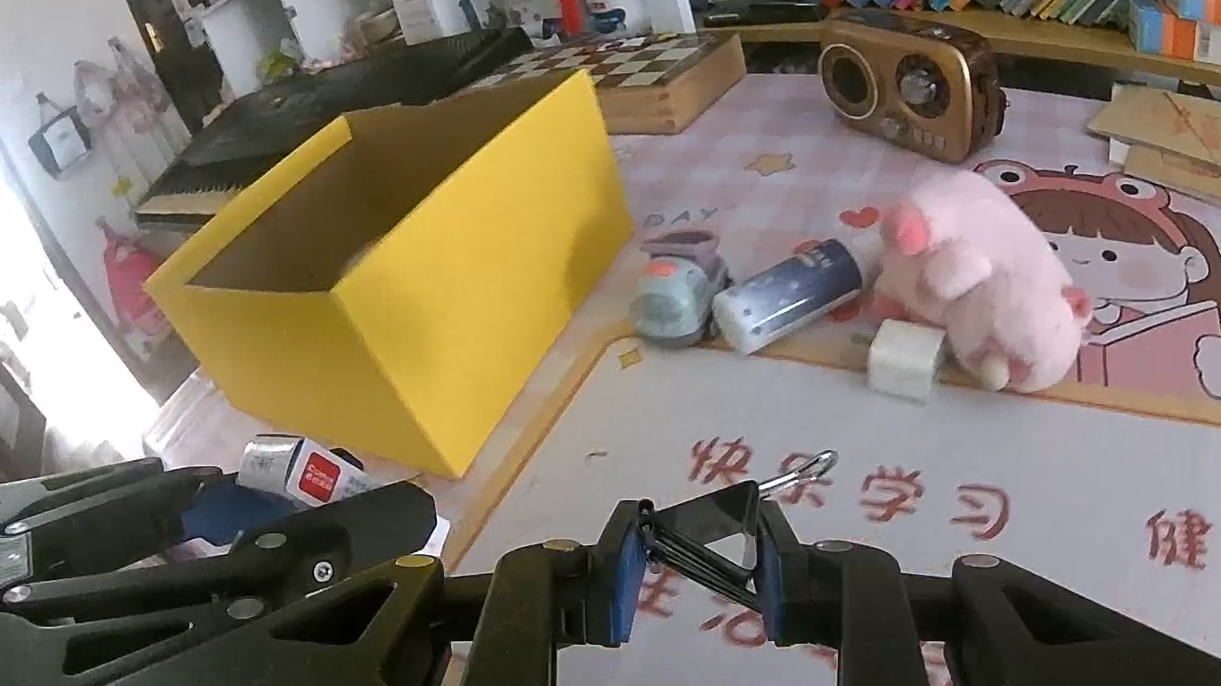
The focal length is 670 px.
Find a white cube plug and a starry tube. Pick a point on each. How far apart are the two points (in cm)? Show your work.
White cube plug: at (907, 358), depth ≈ 27.8 cm
Starry tube: at (790, 295), depth ≈ 31.8 cm
Difference in the image plane ≈ 5.4 cm
Depth difference = 31.8 − 27.8 = 4.0 cm
Total distance = √(difference in the image plane² + depth difference²) = √(5.4² + 4.0²) = 6.7 cm
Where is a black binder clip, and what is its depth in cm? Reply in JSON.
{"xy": [719, 538], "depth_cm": 12.9}
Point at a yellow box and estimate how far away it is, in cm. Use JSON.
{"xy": [405, 335], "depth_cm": 26.9}
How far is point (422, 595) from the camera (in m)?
0.08
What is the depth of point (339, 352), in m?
0.26
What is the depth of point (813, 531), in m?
0.25
